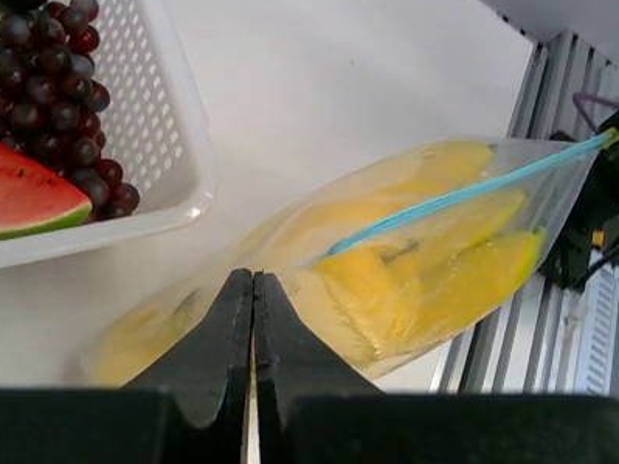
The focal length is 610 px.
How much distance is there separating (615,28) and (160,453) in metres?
0.932

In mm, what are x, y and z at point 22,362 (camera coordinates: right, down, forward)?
(-175, 80, 359)

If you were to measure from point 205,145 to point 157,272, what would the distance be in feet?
0.367

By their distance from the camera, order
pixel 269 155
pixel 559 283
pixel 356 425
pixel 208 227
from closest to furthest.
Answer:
pixel 356 425 < pixel 208 227 < pixel 269 155 < pixel 559 283

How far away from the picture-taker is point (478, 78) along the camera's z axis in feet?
2.284

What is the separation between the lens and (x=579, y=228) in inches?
24.57

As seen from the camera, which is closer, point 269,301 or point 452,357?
point 269,301

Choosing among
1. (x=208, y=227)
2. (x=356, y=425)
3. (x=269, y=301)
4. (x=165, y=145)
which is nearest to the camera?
(x=356, y=425)

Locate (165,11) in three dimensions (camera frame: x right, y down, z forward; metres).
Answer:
(-0.096, -0.146, 0.389)

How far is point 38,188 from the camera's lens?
338 millimetres

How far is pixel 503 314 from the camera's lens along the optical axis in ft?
1.841

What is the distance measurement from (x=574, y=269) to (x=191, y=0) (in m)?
0.448

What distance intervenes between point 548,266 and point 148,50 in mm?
429

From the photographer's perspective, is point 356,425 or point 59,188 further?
point 59,188

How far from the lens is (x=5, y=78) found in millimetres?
366

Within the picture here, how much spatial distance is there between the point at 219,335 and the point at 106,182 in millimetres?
315

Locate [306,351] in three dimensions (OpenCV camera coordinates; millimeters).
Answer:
(-1, 18, 95)

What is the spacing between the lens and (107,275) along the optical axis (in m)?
0.405

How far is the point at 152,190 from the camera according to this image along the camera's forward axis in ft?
1.273

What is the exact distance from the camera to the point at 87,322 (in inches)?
15.26

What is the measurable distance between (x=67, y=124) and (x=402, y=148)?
1.076 ft

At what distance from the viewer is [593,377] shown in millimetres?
576

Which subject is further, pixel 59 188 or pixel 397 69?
pixel 397 69
